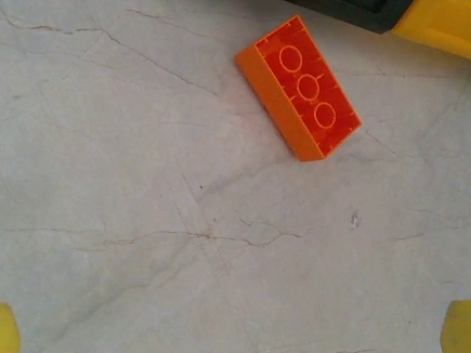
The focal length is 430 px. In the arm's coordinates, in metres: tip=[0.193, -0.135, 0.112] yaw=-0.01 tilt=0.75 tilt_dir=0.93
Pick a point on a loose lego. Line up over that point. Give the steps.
Loose lego: pixel (299, 87)
Going straight down, the gripper lands at: (116, 274)
Gap right in the image: about 0.083 m
Gap up in the image: about 0.087 m
Image right, in the arm's axes = (cos(yaw), sin(yaw)) = (cos(-0.01), sin(-0.01)) = (1.000, -0.010)
Image up, in the arm's axes = (-sin(yaw), cos(yaw)) = (0.010, 1.000)
Move = gap right * image right + gap up * image up = 0.083 * (1.000, -0.010) + 0.087 * (0.010, 1.000) = (0.084, 0.086) m
New position = tip + move = (0.193, -0.135) + (0.084, 0.086) = (0.277, -0.049) m
Length of the move = sqrt(0.084^2 + 0.086^2) = 0.120 m
Already lined up (within 0.02 m)? 0.120 >= 0.02, so no
